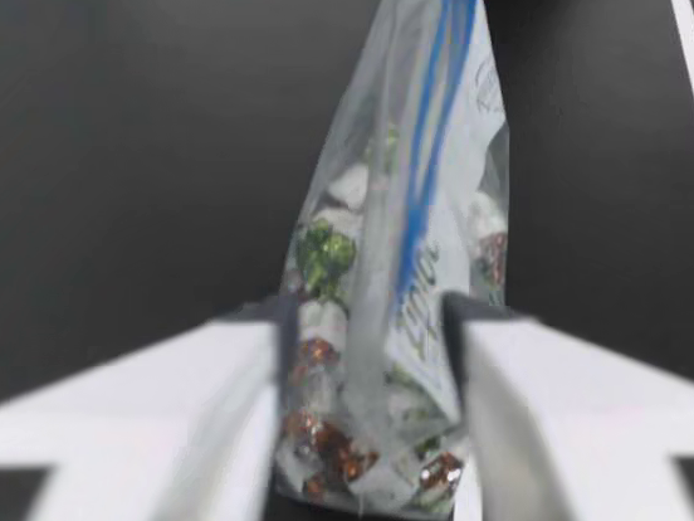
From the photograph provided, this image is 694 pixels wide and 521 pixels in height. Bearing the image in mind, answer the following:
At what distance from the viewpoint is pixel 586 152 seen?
0.377 m

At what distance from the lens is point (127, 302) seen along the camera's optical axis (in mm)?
310

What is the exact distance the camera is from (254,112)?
386 mm

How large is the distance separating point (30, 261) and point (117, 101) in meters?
0.102

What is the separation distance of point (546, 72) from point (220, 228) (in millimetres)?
197

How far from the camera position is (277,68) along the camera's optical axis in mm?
409

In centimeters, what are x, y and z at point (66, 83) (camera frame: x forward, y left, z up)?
(39.6, 13.7, 8.6)

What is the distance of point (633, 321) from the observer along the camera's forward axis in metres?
0.313

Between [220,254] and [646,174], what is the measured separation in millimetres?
198

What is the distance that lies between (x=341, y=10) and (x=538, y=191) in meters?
0.164

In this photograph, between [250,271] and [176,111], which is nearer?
[250,271]

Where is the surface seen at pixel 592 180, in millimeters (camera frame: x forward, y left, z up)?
(364, -113, 37)

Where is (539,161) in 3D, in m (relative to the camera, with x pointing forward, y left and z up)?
(0.372, -0.090, 0.046)

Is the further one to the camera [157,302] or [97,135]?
[97,135]

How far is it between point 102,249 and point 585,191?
0.211m

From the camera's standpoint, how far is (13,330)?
0.301m

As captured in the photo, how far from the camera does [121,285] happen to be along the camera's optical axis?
316 mm

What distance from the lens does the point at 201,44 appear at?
421 mm

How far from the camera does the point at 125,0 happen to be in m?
0.446

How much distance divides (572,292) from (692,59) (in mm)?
187

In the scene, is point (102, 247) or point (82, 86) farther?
point (82, 86)
